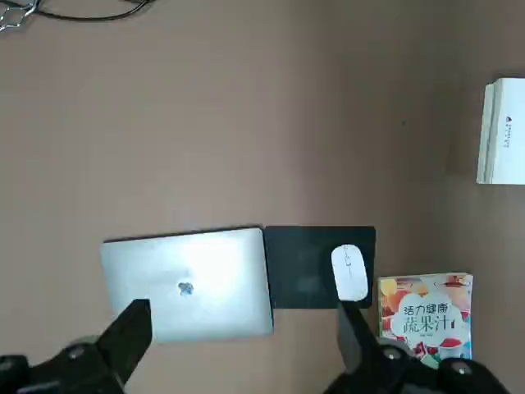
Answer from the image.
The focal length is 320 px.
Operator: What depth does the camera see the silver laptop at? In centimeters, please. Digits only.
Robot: 59.5
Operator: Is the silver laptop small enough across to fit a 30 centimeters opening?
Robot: yes
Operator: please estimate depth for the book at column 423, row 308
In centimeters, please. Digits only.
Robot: 60.1
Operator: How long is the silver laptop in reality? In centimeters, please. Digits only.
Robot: 30.1
